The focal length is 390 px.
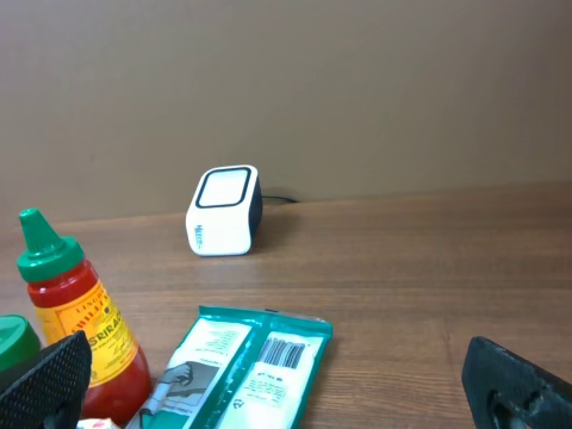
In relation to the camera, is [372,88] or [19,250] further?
[19,250]

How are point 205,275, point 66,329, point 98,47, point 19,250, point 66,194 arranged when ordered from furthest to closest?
1. point 66,194
2. point 19,250
3. point 98,47
4. point 205,275
5. point 66,329

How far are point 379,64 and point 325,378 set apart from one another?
0.42m

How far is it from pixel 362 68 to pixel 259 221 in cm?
25.9

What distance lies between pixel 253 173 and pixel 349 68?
0.658 ft

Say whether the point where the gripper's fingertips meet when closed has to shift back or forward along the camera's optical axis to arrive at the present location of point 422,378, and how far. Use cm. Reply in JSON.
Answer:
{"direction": "forward", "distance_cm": 21.0}

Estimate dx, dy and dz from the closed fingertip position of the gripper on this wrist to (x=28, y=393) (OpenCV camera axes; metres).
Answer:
(-0.046, -0.001, -0.024)

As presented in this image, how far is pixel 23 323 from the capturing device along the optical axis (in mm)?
308

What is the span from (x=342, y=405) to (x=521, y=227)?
1.096ft

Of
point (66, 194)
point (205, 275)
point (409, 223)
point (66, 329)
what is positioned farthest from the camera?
point (66, 194)

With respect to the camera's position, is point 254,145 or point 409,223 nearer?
point 409,223

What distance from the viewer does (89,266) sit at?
0.910 ft

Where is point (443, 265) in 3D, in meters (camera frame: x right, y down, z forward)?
(0.175, 0.056, 0.432)

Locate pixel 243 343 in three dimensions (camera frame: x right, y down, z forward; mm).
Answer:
(-38, 115, 342)

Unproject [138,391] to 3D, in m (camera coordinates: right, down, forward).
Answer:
(-0.118, 0.142, 0.306)

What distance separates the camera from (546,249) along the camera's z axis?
1.405 feet

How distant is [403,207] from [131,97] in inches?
17.94

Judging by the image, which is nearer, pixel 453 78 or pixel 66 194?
pixel 453 78

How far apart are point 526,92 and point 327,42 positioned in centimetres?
27.9

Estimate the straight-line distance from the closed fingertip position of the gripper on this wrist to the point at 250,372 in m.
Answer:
0.24

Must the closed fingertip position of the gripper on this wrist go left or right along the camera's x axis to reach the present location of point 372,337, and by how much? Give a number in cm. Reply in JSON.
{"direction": "right", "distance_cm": 8.0}

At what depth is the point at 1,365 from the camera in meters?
0.28

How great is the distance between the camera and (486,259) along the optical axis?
1.407ft

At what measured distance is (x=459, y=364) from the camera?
1.022 feet

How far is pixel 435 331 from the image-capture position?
1.137ft

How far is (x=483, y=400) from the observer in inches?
3.42

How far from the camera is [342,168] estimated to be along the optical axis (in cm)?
61.3
